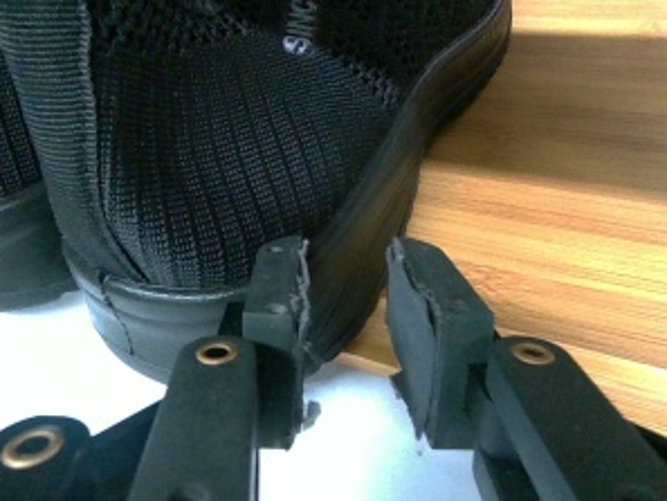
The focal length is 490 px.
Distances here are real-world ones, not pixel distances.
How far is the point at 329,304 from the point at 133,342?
0.135 ft

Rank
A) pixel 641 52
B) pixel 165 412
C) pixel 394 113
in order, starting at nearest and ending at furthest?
pixel 165 412 < pixel 394 113 < pixel 641 52

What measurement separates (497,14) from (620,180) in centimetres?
7.5

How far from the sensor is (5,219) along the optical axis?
0.119m

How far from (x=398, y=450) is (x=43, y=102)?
11.3 centimetres

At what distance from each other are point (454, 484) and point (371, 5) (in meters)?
0.123

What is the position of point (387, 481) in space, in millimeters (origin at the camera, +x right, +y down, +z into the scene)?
(14, 59, 126)

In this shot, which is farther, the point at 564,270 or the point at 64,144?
the point at 564,270

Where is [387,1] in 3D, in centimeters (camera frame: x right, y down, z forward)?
(1.4, -6.7, 13.1)

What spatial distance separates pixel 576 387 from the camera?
0.215ft

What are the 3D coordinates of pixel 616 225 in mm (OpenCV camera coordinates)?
(87, -8, 156)

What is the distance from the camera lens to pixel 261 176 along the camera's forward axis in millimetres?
90

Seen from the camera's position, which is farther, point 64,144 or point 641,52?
point 641,52

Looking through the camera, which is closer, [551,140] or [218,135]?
[218,135]

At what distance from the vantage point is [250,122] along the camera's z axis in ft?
0.296

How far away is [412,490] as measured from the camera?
0.124 metres

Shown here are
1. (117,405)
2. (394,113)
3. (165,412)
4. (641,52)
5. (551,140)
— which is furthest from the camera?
(641,52)

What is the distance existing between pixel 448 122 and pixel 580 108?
0.049 m

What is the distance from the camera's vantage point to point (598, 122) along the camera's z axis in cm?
18.2

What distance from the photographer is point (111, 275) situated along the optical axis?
0.284ft

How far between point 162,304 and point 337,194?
0.040 metres

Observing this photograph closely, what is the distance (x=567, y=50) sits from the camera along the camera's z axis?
20.8cm

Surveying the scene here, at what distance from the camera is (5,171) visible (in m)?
0.117
